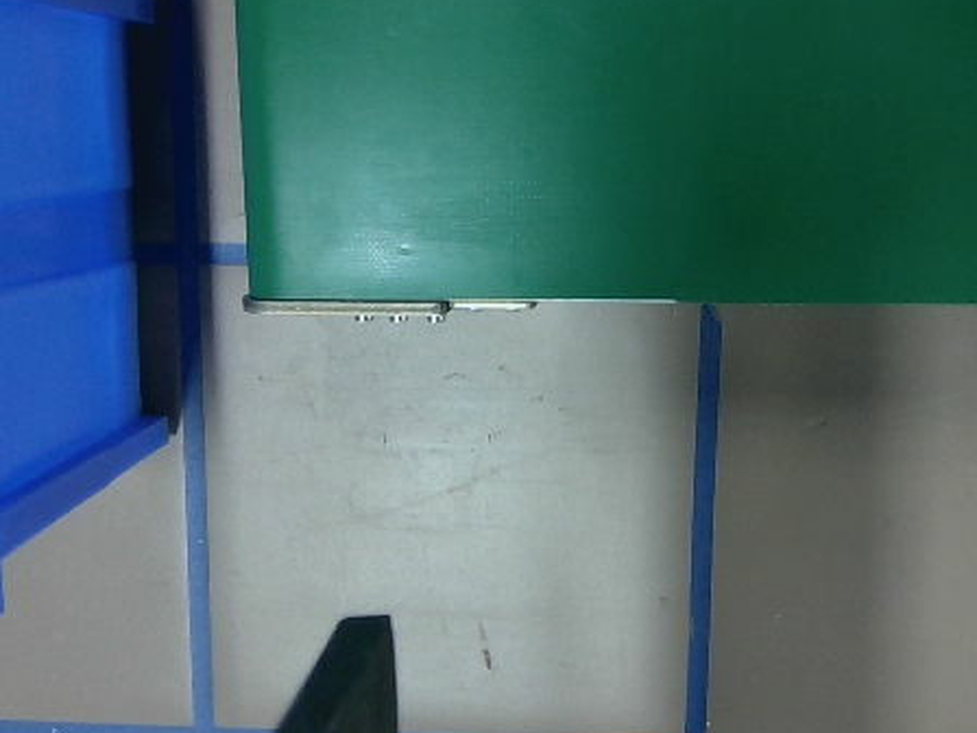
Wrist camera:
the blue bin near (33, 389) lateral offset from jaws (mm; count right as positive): -237
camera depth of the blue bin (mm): 376
